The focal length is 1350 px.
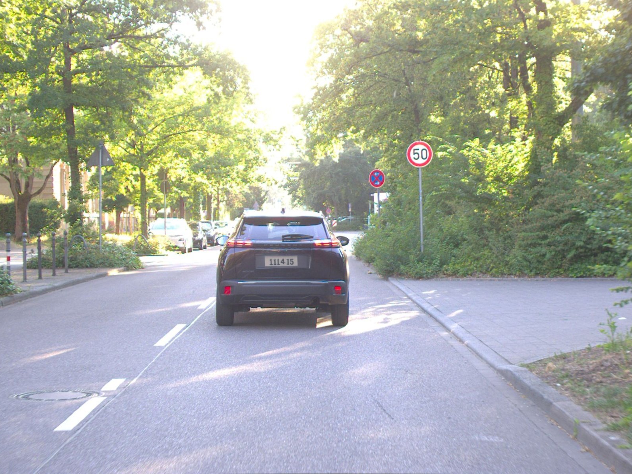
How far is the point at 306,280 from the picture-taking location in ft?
56.0

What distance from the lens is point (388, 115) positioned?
4844 centimetres

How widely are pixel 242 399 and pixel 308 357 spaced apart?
3269 millimetres

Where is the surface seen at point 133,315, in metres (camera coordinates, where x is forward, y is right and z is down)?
(20.15, -2.71, 1.17)

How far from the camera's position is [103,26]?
119 ft

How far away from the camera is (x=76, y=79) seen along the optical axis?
131 feet

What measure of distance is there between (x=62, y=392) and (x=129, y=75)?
2768 centimetres

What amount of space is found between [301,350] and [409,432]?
5.48 m

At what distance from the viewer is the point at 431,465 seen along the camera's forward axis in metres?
8.43

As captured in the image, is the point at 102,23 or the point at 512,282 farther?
the point at 102,23

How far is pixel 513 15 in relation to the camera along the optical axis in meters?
33.9

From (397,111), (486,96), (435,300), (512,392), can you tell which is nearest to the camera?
(512,392)

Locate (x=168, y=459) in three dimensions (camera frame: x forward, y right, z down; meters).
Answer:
(8.67, -0.94, 1.41)

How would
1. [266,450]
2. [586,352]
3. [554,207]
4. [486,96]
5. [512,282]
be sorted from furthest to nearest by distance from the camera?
[486,96] → [554,207] → [512,282] → [586,352] → [266,450]

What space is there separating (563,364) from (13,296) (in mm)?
13150

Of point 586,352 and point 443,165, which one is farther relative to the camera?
point 443,165

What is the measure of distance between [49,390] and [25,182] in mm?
64900

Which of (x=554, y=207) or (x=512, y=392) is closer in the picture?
(x=512, y=392)

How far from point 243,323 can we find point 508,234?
13508 mm

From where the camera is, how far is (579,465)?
27.5 feet

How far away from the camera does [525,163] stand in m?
31.1

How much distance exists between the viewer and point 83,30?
3649cm

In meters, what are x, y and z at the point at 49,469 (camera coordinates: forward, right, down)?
(8.33, -1.63, 1.42)
